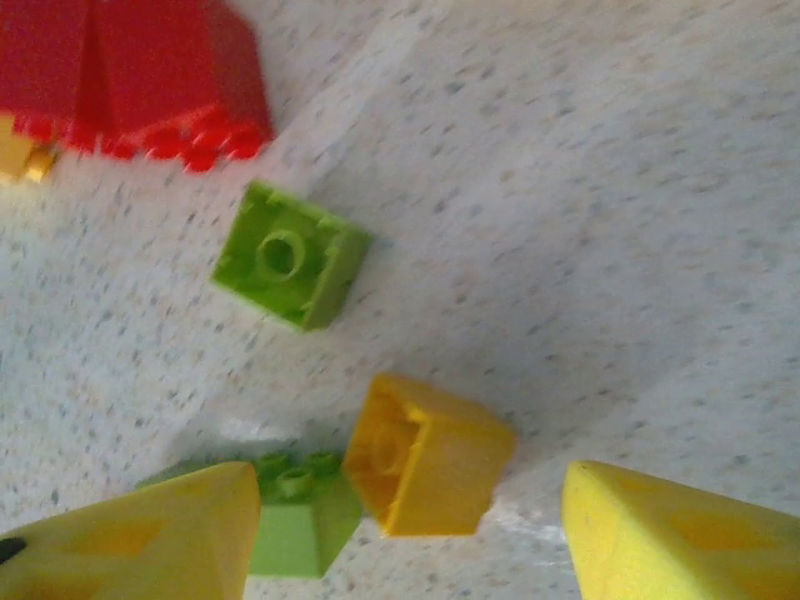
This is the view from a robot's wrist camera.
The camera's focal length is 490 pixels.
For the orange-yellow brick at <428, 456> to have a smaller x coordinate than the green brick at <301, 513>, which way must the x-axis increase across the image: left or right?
left
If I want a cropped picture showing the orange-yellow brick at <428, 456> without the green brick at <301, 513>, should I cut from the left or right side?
left
